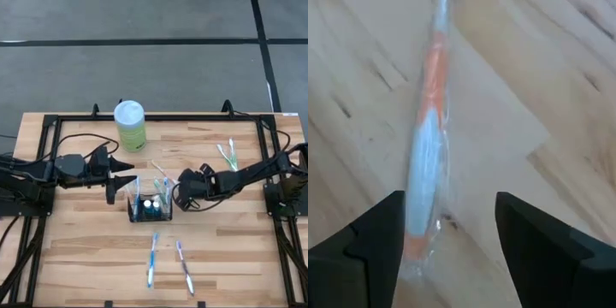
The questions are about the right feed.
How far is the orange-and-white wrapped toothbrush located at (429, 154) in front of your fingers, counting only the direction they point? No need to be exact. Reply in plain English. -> The orange-and-white wrapped toothbrush located at (429, 154) lies ahead of the gripper tips, along the gripper axis, by 3 cm.
